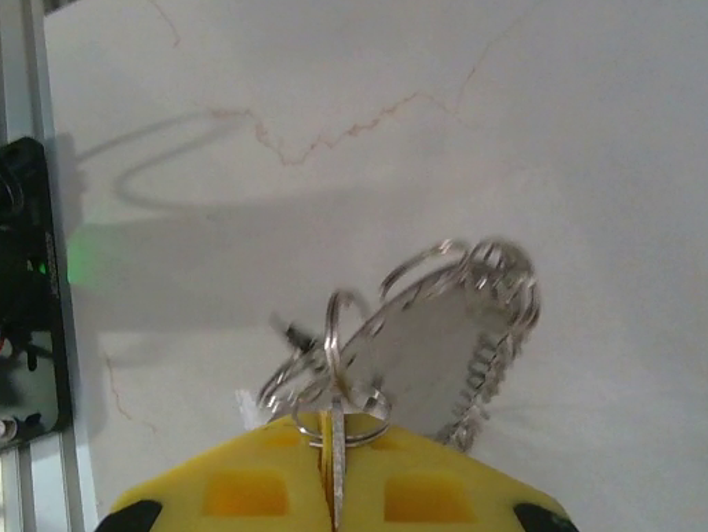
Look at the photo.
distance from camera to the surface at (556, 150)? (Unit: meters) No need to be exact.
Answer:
The range from the camera to the surface at (556, 150) is 0.27m.
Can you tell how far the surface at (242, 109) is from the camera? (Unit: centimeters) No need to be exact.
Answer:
In this image, the depth of the surface at (242, 109) is roughly 33cm.
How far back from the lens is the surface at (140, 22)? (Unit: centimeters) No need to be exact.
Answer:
The surface at (140, 22) sits 37cm from the camera.
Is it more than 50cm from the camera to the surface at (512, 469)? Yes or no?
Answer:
No.
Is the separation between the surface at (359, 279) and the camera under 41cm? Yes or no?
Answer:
Yes.
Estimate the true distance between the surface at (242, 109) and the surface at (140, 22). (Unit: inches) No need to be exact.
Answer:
The estimated distance from the surface at (140, 22) to the surface at (242, 109) is 5in.
